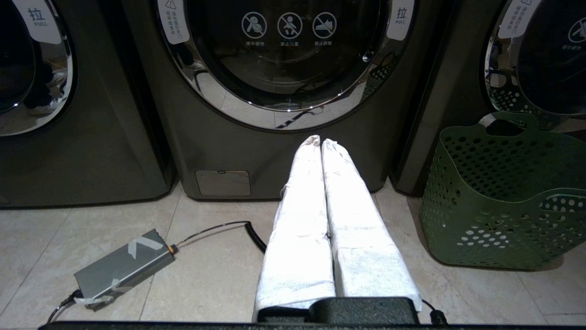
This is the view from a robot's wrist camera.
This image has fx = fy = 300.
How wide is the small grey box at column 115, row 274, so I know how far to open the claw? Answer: 0.107 m
